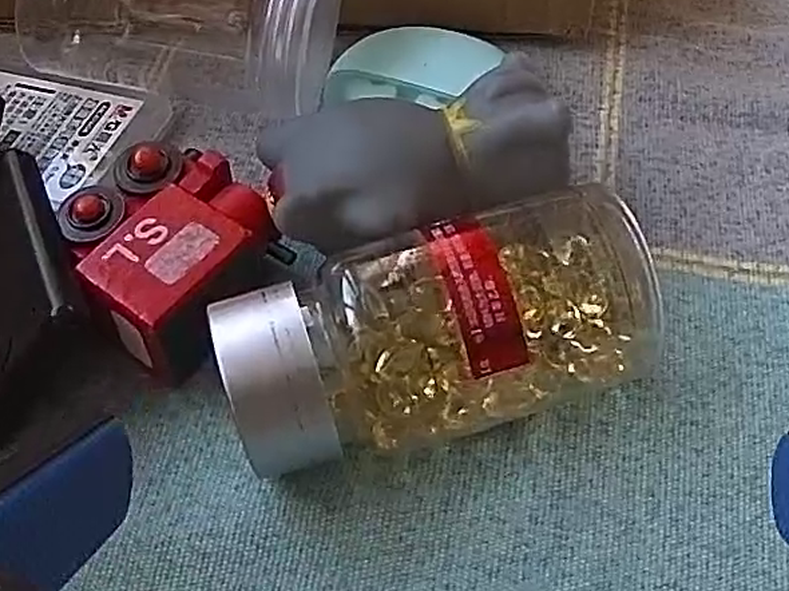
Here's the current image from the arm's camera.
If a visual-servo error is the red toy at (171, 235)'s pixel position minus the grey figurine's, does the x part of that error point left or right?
left
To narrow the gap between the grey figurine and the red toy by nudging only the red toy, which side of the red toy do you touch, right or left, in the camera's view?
left
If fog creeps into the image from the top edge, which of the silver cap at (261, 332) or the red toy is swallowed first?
the red toy
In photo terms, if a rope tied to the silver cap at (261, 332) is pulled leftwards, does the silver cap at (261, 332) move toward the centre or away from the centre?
away from the centre
